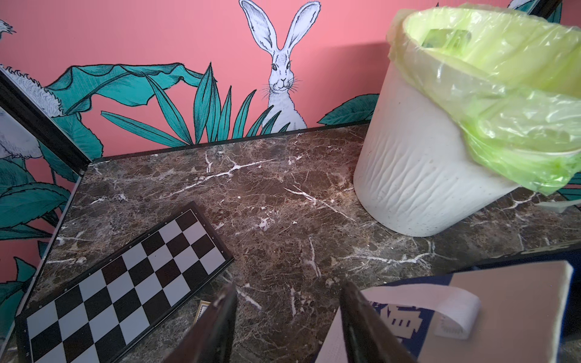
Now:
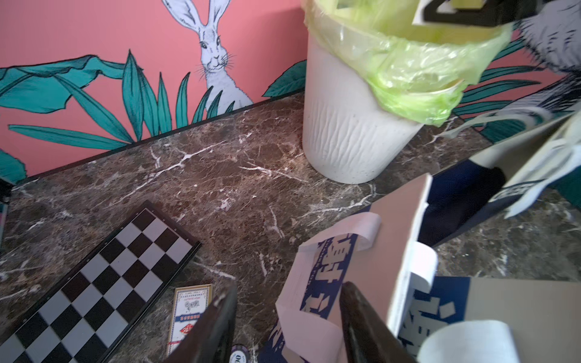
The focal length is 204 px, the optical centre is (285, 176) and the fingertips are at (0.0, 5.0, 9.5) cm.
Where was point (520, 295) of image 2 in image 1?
out of view
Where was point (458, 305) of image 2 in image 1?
out of view
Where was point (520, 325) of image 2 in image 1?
out of view
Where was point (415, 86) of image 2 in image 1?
[530, 142]
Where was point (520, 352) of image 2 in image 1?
out of view
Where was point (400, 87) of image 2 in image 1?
[507, 140]
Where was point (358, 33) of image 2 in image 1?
[462, 73]
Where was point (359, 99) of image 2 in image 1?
[443, 145]
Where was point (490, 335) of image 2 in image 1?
out of view
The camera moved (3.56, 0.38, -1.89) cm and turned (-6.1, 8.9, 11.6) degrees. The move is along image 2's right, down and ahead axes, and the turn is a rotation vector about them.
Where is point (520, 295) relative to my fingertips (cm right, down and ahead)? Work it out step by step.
Same point in image 1: out of view, so can't triangulate
Depth ≈ 14.6 cm
Right of the camera ≈ 16.9 cm
Down from the camera ≈ 8.0 cm
From the fingertips = (right, down, depth) − fingertips = (16.9, 8.0, 14.6) − (0.0, 5.0, 9.5) = (16.9, 3.0, 5.1) cm
Is that point where the fingertips would close? no
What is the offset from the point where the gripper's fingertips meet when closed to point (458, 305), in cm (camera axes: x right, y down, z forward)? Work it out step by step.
Same point in image 1: out of view, so can't triangulate
Depth ≈ 18.1 cm
Right of the camera ≈ 15.4 cm
Down from the camera ≈ 10.8 cm
From the fingertips = (right, down, depth) − fingertips = (15.4, 10.8, 18.1) − (0.0, 5.0, 9.5) = (15.4, 5.8, 8.6) cm
Is that point where the fingertips would close? no
